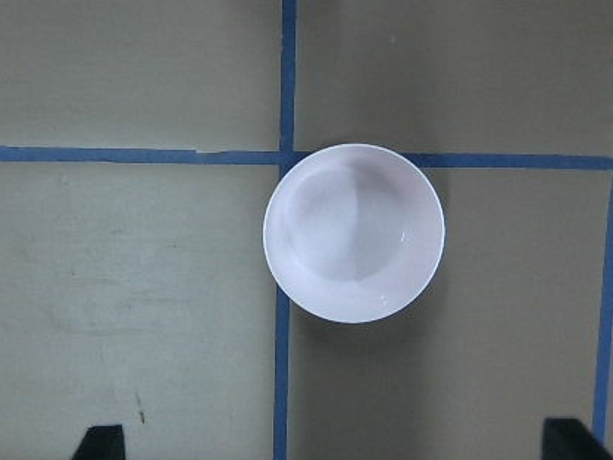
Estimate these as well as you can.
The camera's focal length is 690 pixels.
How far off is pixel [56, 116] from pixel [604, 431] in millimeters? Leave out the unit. 460
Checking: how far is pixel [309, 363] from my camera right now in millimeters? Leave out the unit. 510
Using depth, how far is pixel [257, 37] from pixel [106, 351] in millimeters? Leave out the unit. 251
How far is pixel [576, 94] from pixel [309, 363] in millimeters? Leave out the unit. 269
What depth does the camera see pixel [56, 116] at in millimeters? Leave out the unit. 467
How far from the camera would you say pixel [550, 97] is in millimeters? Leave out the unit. 479
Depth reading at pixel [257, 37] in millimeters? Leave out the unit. 463
